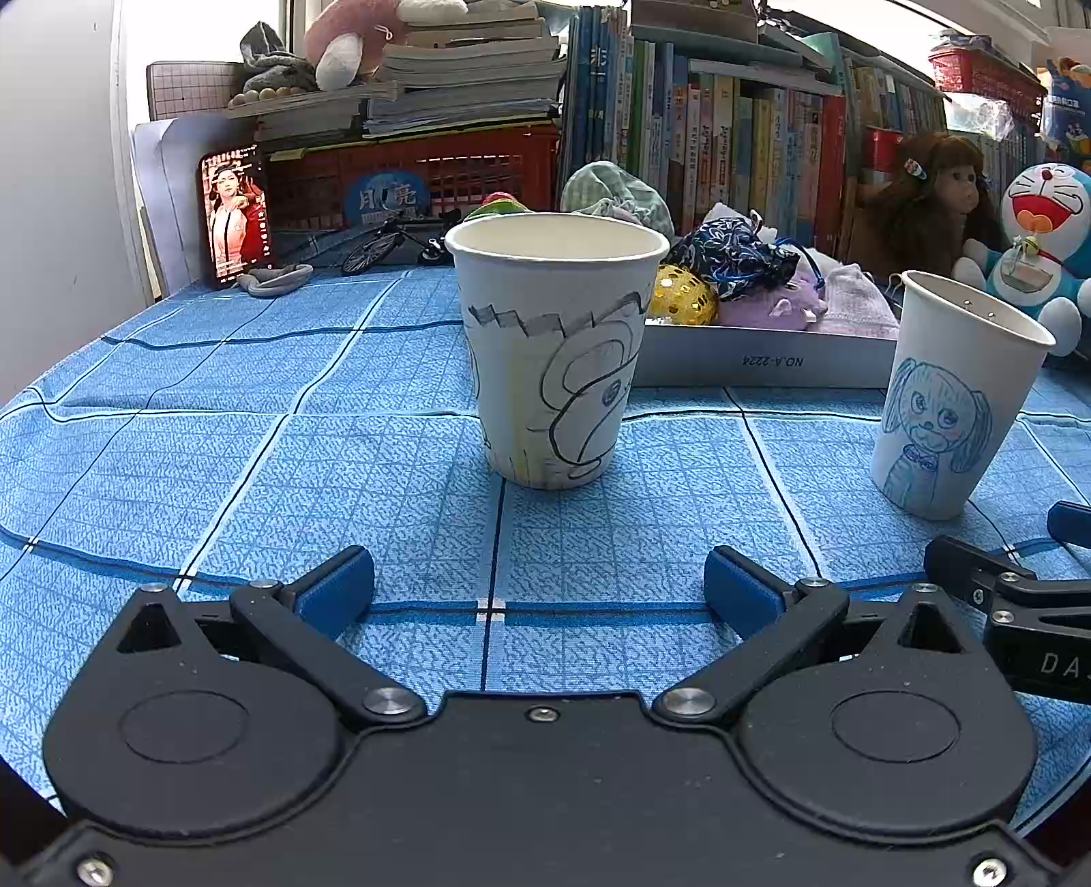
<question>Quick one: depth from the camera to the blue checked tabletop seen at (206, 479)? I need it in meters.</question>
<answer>Its depth is about 0.185 m.</answer>
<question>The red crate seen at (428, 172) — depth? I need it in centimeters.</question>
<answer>50.4 cm, roughly.</answer>
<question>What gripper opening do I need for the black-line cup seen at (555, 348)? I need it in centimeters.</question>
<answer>Roughly 6.1 cm.</answer>
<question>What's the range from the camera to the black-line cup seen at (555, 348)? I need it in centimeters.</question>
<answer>Looks like 15.5 cm.</answer>
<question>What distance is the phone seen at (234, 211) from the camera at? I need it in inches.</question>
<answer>17.6 in.</answer>
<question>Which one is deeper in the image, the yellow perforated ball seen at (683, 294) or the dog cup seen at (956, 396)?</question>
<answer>Farther: the yellow perforated ball</answer>
